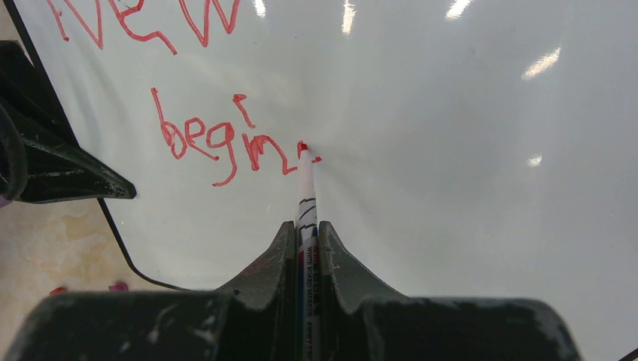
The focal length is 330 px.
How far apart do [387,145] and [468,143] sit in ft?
0.13

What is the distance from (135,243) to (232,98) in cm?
18.5

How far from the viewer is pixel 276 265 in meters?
0.09

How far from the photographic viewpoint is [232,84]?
0.17 meters

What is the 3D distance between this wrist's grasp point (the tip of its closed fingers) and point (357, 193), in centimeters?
5.5

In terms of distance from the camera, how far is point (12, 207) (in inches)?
14.00

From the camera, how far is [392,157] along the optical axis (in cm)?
17.4

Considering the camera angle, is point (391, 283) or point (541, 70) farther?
point (391, 283)

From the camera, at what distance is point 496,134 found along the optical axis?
0.503ft

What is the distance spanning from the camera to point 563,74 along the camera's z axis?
5.18 inches

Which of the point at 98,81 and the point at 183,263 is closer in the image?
the point at 98,81

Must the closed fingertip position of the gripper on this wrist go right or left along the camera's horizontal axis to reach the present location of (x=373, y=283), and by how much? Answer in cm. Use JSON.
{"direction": "right", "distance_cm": 1.7}

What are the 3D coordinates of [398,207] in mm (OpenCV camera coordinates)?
(47, 15, 194)

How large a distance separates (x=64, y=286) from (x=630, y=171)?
0.47m

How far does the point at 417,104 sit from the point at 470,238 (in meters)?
0.10

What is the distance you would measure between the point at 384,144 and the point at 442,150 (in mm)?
29

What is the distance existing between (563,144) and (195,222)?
0.763 ft

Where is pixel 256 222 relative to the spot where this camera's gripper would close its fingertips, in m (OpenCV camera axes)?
(-0.041, 0.008, 0.081)

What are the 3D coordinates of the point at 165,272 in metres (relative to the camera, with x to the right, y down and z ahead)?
(-0.143, 0.084, 0.302)

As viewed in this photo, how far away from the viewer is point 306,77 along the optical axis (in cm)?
15.6

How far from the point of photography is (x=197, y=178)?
21.5 centimetres

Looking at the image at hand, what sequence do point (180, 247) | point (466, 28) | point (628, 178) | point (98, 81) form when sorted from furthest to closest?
point (180, 247) > point (98, 81) > point (628, 178) > point (466, 28)

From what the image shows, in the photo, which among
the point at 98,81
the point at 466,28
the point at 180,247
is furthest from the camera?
the point at 180,247

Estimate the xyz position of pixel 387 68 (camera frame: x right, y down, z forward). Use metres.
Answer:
(0.031, -0.051, 0.145)

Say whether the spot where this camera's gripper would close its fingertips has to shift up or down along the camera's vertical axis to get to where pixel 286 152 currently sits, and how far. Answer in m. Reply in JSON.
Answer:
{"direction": "up", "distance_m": 0.038}

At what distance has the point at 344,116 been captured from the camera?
0.540 ft

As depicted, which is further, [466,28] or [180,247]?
[180,247]
